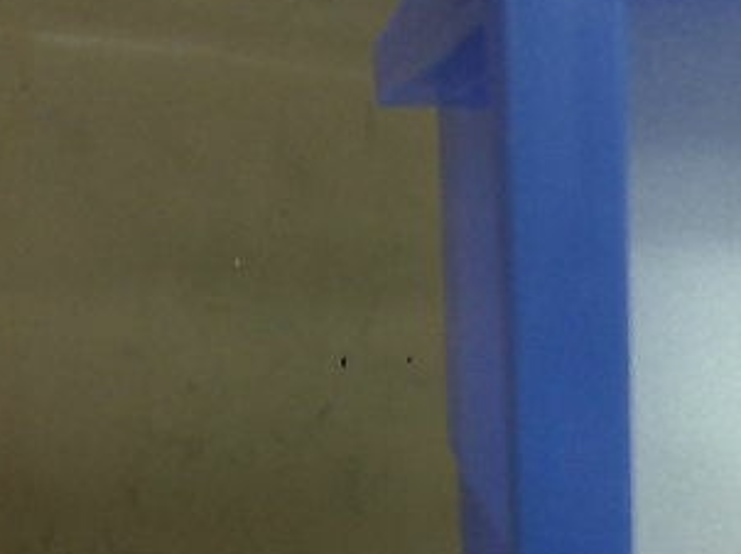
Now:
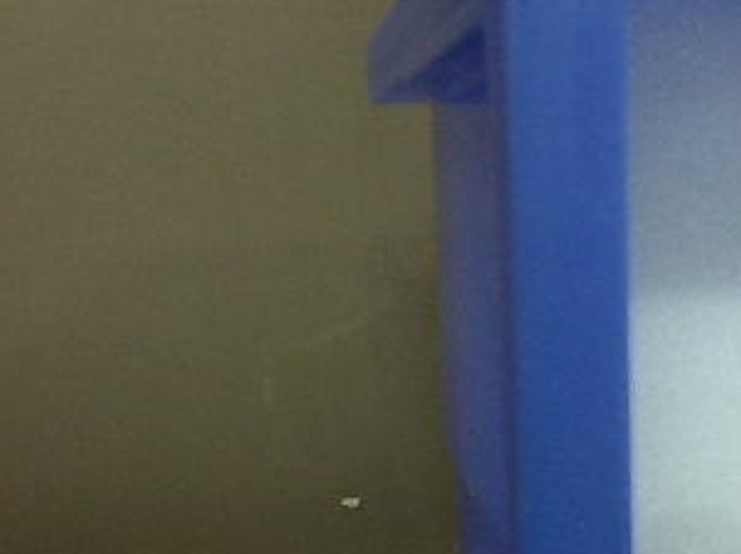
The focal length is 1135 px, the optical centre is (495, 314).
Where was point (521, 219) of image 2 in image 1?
moved
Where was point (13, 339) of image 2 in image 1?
out of view
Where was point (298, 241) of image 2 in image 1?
out of view
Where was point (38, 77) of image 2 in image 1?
out of view
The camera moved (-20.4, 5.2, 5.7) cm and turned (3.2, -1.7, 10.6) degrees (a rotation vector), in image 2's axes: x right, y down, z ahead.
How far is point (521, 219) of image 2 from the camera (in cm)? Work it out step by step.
Same point in image 1: it moved, so can't triangulate
Depth by eye ≈ 10.7 cm
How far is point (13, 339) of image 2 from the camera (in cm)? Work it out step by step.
Same point in image 1: out of view, so can't triangulate
Depth by eye ≈ 32.0 cm
